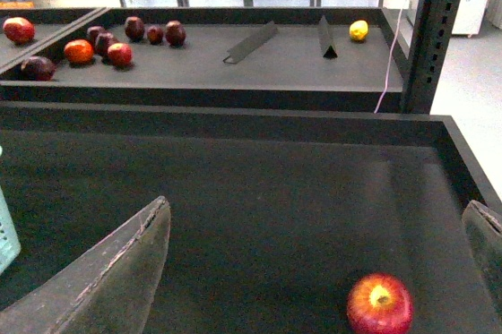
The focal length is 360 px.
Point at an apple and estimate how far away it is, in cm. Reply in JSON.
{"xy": [379, 302], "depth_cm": 42.2}
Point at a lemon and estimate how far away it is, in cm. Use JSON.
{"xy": [359, 29], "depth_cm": 132.2}
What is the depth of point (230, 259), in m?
0.55
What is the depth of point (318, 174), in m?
0.72
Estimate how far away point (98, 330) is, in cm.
6.8
